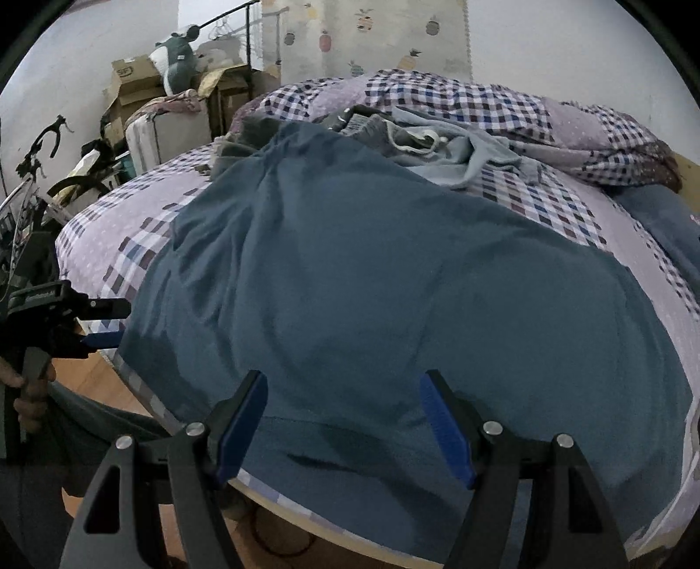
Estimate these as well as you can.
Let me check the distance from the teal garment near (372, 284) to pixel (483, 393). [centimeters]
Approximately 10.0 centimetres.
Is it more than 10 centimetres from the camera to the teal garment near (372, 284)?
Yes.
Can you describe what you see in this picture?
A large dark blue-grey cloth is spread over a bed with checked bedding, with gripper fingers in the foreground and boxes and a bicycle in the background.
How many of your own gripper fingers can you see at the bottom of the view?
Two
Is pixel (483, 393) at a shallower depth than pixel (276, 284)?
Yes.
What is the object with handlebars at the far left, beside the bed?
A bicycle
